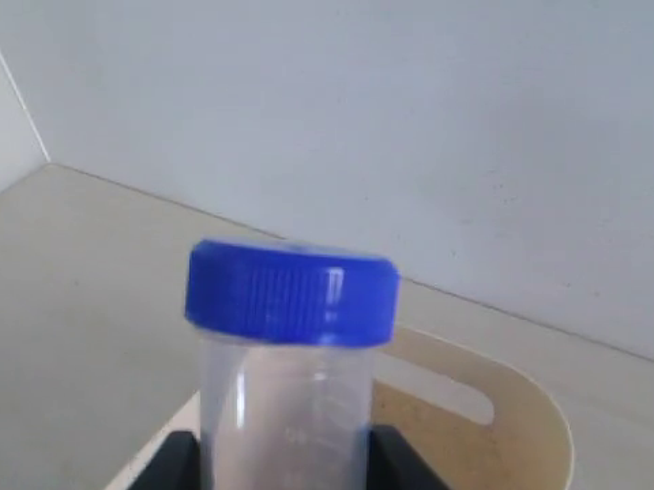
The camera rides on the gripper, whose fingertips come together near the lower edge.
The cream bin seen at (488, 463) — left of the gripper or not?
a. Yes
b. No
b
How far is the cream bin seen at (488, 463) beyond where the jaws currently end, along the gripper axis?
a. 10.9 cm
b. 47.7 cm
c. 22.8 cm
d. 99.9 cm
c
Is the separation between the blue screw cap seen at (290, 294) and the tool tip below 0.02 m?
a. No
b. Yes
a
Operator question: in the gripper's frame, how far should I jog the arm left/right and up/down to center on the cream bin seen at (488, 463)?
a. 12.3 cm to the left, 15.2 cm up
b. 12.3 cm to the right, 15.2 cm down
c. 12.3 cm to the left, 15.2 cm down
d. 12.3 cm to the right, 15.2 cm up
b
